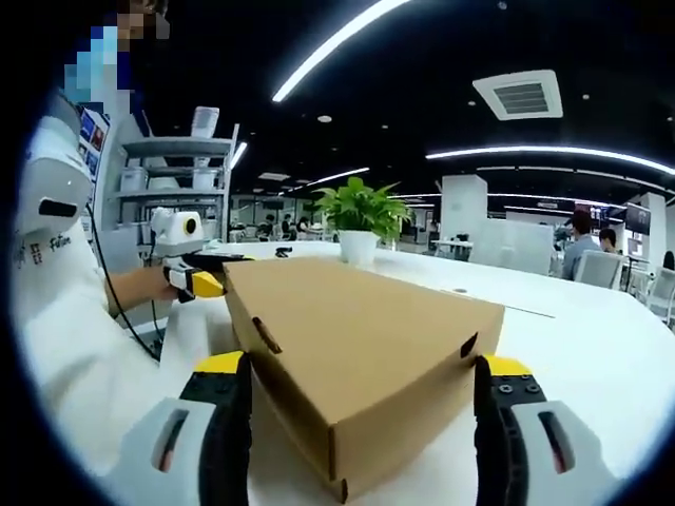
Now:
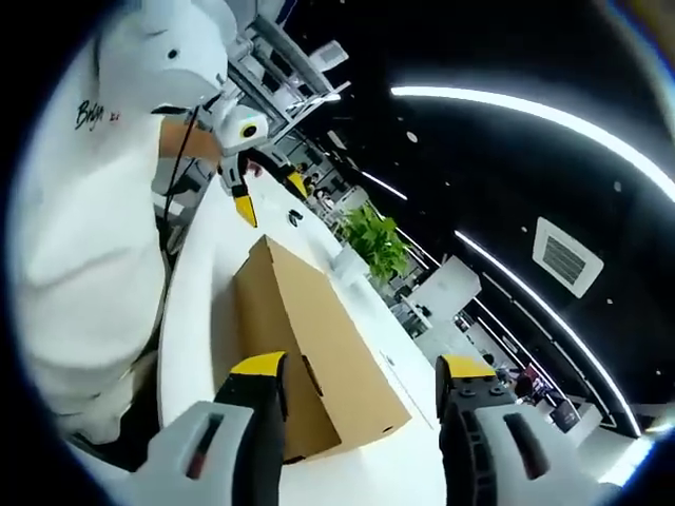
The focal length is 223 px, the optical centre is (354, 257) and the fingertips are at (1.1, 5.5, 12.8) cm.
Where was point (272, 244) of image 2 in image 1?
[230, 266]
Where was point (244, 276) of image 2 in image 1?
[232, 320]
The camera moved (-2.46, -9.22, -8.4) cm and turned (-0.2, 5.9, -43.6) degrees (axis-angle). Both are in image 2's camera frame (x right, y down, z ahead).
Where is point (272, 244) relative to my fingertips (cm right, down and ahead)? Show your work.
In image 1: (230, 266)
Lens distortion: too large to triangulate
Depth by eye ≈ 31.5 cm
Right of the camera ≈ -12.2 cm
Down from the camera ≈ -1.9 cm
Offset = (right, down, depth) - fingertips = (-12.2, -1.9, 31.5) - (1.1, 5.5, 12.8) = (-13.3, -7.4, 18.7) cm
Between the fingers? no
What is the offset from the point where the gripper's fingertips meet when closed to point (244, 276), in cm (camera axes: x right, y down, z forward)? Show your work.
In image 1: (232, 320)
Lens distortion: too large to triangulate
Depth by eye ≈ 30.8 cm
Right of the camera ≈ -16.8 cm
Down from the camera ≈ 3.0 cm
Offset = (right, down, depth) - fingertips = (-16.8, 3.0, 30.8) - (1.1, 5.5, 12.8) = (-17.9, -2.5, 18.0) cm
Between the fingers? no
